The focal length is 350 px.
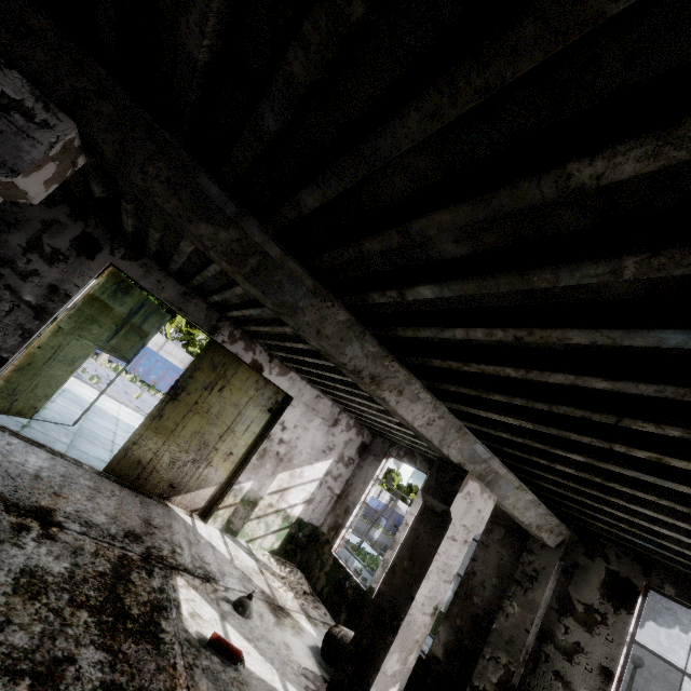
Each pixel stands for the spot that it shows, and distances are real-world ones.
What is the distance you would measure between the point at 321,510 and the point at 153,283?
7946mm

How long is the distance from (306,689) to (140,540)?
12.3 ft

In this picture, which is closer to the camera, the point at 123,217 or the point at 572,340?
the point at 572,340

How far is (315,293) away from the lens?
329cm

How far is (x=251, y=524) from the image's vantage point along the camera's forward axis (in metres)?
9.52

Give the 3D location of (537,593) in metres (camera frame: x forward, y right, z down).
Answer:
(5.88, 3.26, 4.21)

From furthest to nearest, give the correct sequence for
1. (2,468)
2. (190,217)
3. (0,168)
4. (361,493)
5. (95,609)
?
(361,493) → (2,468) → (95,609) → (190,217) → (0,168)

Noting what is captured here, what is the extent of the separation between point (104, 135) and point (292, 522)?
401 inches

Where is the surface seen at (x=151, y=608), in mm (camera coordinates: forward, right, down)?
(4941, -2772, 3760)

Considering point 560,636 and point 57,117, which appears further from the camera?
point 560,636

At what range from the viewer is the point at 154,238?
6.16 meters

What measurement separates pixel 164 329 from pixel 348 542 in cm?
2939

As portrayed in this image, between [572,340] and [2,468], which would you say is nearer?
[572,340]

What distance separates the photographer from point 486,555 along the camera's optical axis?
699 cm

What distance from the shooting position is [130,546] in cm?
597

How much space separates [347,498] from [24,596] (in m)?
7.89

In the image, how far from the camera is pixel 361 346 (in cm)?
364

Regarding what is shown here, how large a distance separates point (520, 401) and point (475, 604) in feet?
18.2

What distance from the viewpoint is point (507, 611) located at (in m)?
5.99

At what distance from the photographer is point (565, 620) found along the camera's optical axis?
561 cm

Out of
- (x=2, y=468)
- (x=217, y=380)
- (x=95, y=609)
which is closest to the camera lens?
(x=95, y=609)

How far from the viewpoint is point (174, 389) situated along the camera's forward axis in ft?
28.3

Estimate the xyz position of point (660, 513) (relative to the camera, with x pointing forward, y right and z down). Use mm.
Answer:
(3674, 3347, 1785)
